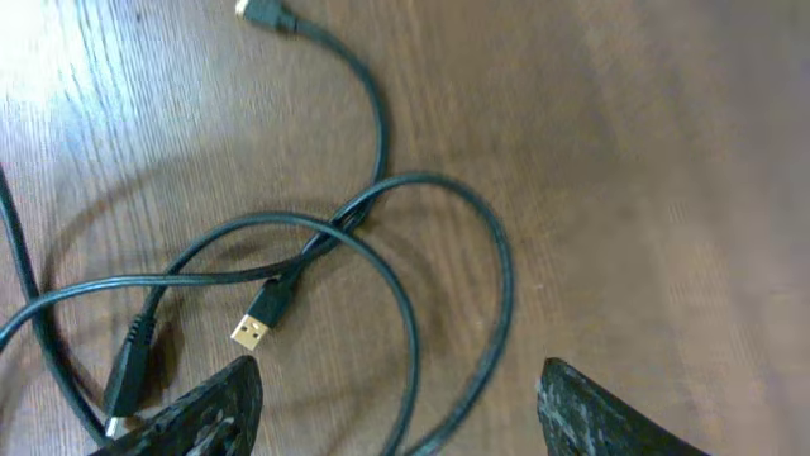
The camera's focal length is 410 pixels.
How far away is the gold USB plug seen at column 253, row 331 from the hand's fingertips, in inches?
4.5 inches
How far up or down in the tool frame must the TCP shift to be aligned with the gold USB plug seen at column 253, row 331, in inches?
2.0 inches down
